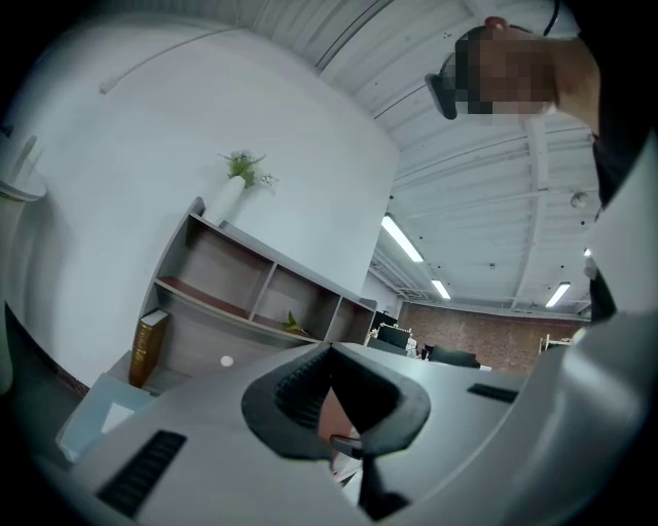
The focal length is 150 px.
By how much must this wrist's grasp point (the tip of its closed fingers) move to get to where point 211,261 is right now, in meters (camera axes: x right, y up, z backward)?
(-0.424, 0.070, -0.369)

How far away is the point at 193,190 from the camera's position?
0.44 meters

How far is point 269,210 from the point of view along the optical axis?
24.05 inches

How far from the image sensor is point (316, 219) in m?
0.73

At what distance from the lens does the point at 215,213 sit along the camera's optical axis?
1.361 feet

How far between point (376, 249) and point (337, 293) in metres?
2.82

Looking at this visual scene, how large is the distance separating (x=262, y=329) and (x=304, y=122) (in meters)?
1.09

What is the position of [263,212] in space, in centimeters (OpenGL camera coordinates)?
(-26.5, 22.4, -59.6)

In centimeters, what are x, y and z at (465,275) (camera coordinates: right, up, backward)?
(303.0, -21.8, -274.8)

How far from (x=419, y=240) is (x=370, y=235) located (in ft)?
6.99

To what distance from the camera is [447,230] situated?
2007 mm

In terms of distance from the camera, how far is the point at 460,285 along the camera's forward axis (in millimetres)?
3182

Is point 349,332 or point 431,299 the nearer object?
point 349,332

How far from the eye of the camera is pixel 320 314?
675mm

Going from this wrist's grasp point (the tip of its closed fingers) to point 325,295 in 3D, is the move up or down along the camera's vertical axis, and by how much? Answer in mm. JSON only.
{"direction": "down", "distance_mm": 85}

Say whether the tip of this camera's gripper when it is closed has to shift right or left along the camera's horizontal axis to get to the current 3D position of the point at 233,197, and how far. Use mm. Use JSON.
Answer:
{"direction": "left", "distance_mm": 328}

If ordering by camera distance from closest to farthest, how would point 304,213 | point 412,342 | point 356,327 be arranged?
point 304,213 < point 356,327 < point 412,342

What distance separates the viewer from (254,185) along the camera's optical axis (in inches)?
22.51

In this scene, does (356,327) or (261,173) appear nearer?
(261,173)

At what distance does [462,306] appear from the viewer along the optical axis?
3.68 meters

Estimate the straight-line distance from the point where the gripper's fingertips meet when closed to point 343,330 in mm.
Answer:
768

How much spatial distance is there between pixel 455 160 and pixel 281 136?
165.6 centimetres

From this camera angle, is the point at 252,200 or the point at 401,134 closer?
the point at 252,200

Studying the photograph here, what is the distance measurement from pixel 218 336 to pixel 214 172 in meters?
0.64

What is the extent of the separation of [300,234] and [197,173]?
50.4 cm

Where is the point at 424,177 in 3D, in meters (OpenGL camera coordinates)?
(1.120, 1.033, -1.482)

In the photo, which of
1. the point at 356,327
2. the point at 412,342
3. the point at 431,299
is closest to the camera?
the point at 356,327
